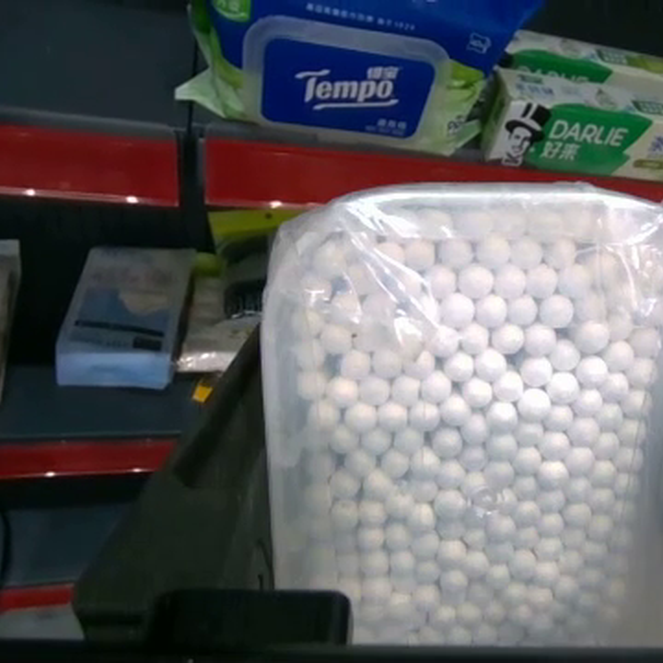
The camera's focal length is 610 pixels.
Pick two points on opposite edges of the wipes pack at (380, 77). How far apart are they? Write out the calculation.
Real size ≈ 18.6 cm
Edge pixels: (196, 77), (488, 77)
Size in pixels = 488 − 196 = 292 px
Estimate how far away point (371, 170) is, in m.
0.402
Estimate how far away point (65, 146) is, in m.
0.359
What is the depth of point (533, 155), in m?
0.422
